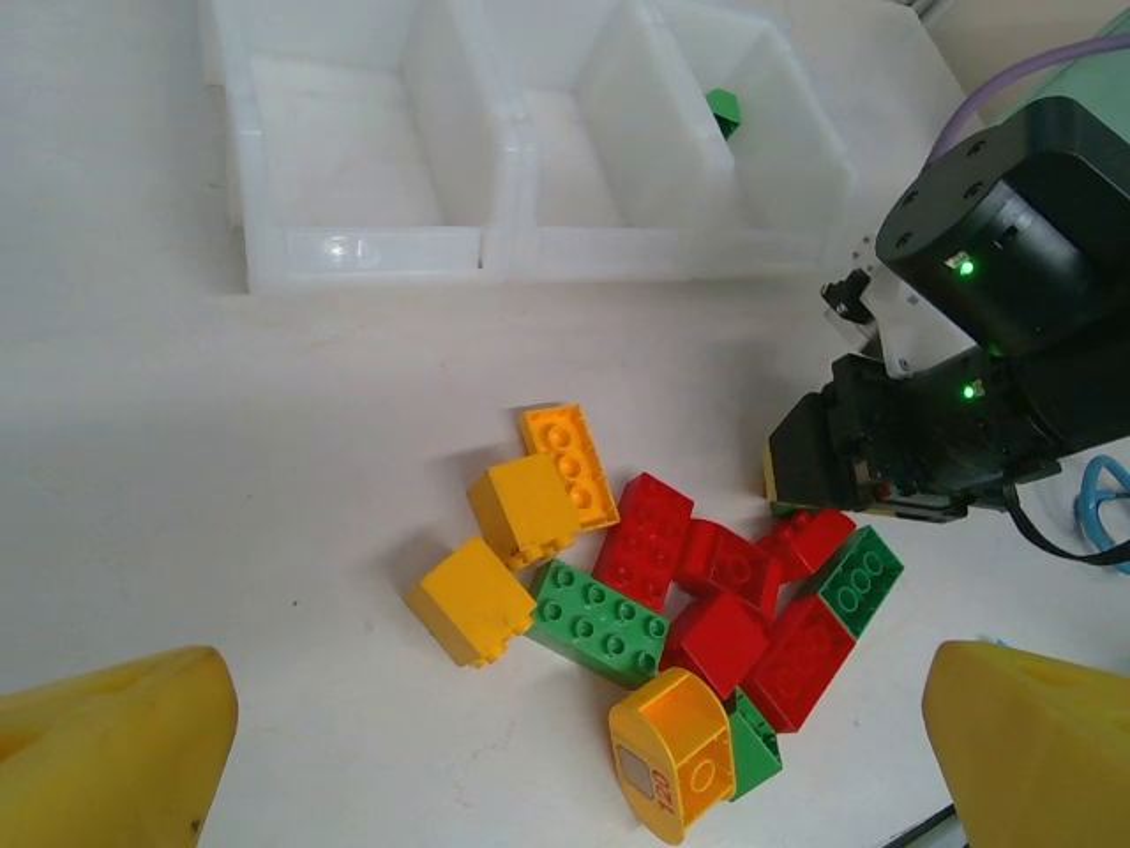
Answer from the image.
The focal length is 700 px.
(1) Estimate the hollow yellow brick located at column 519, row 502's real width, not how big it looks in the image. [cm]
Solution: Approx. 4.1 cm
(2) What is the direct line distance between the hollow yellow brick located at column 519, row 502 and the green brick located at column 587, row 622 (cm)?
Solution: Approx. 5.9 cm
